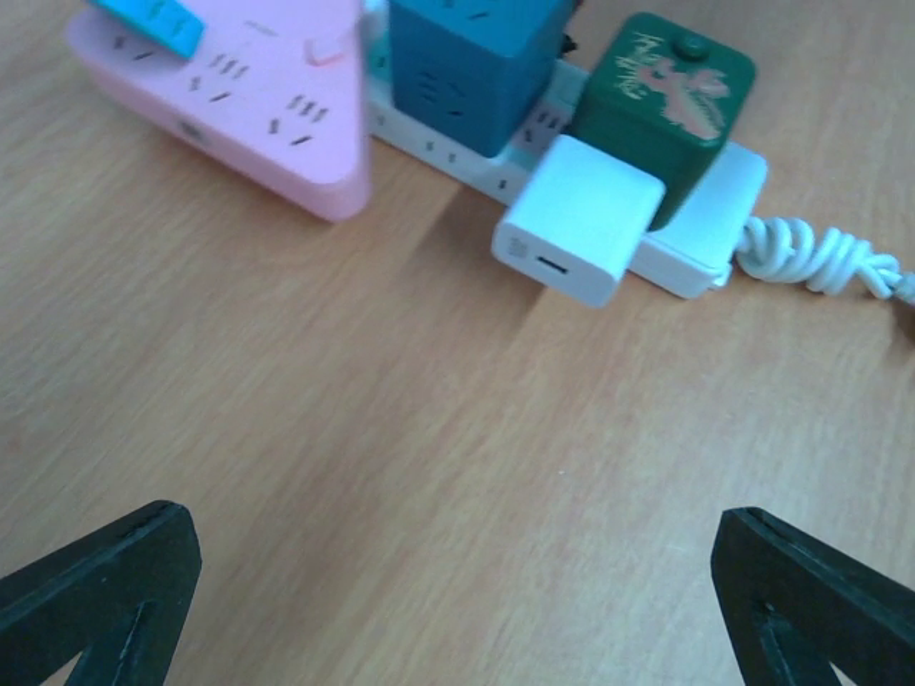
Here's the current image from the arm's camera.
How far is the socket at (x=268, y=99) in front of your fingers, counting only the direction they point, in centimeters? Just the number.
18.2
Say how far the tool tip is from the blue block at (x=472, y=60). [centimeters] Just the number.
18.6
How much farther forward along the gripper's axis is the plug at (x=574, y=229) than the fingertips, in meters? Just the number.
0.134
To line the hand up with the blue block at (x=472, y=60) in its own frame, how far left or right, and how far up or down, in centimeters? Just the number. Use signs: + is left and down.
(-0.4, -7.5)
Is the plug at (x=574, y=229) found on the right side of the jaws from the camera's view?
yes
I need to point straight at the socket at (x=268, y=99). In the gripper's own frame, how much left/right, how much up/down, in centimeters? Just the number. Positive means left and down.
(8.1, -6.1)
